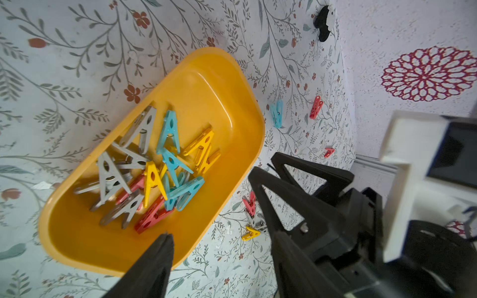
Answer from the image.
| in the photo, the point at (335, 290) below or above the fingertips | Below. |
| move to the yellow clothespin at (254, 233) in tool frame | Right 6.8 cm; down 27.2 cm; forward 21.3 cm. |
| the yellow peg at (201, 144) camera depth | 25.0 cm. |
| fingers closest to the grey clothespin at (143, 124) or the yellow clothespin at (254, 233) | The grey clothespin. |
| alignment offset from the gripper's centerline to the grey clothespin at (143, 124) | Left 9.5 cm; up 2.4 cm. |
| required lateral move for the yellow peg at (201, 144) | Left. |
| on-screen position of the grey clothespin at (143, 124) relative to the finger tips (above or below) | Above. |
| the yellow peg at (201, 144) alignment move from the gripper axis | Left 3.8 cm; down 2.0 cm. |
